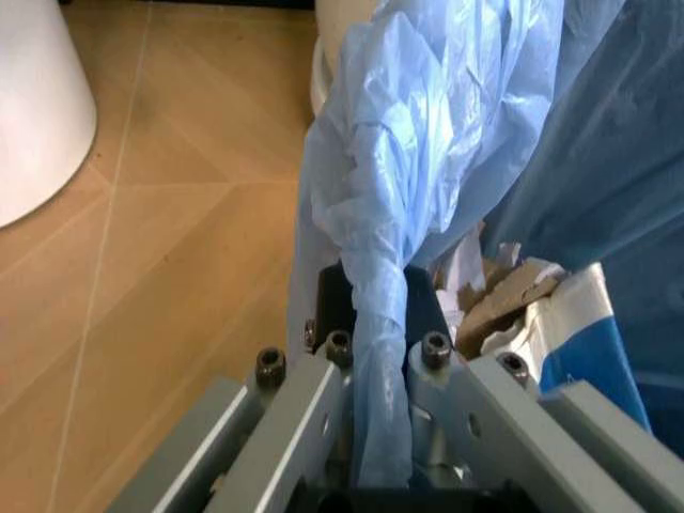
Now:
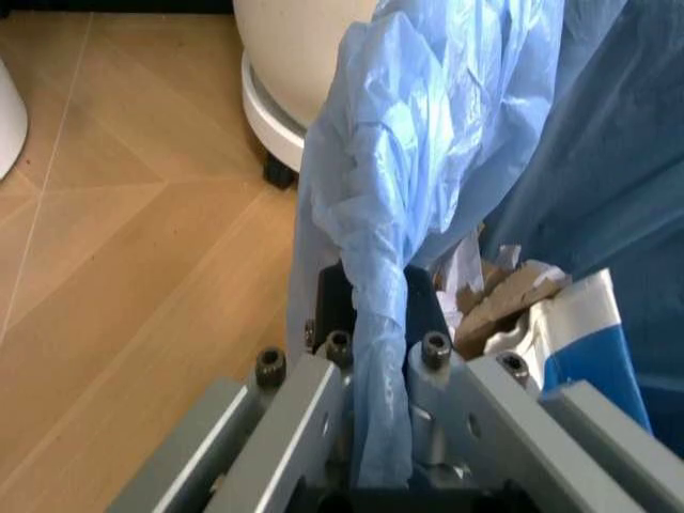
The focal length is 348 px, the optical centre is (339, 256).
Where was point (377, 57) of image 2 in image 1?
moved
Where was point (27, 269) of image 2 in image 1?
[104, 267]
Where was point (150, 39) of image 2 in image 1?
[209, 31]
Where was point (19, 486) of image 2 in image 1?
[112, 488]
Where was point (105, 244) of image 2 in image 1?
[177, 244]
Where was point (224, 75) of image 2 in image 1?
[285, 73]
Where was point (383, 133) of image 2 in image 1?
moved
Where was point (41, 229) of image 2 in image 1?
[114, 225]
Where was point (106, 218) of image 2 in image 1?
[177, 218]
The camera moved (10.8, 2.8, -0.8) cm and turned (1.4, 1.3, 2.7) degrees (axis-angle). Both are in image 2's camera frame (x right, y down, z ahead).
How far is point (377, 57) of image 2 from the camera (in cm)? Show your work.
In image 1: it moved, so can't triangulate
Depth by eye ≈ 9.7 cm
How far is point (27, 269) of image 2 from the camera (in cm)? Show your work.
In image 1: (104, 267)
Lens distortion: small
Corrected for the turn = (104, 267) rotated by (-1.4, -1.3, -2.7) degrees = (93, 287)
Shift in x = 93 - 27 = 66 px
Pixels from centre = 93 - 339 = -246 px
Depth = (focal length × move right - pixels from centre × move ahead) / shift = (348 × 10.8 - (-246) × (-0.8)) / 66 = (3758.4 - 196.8) / 66 = 3561.6 / 66 = 54.0 cm
